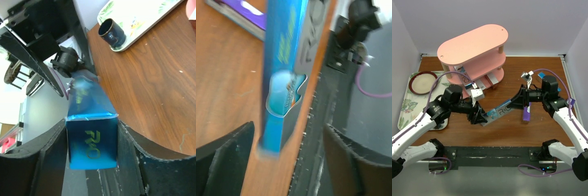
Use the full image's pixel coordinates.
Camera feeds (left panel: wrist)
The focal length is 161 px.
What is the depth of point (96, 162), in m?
0.128
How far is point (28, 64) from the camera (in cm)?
22.5
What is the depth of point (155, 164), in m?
0.053
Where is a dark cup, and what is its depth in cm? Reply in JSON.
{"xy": [111, 33], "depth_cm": 49.4}
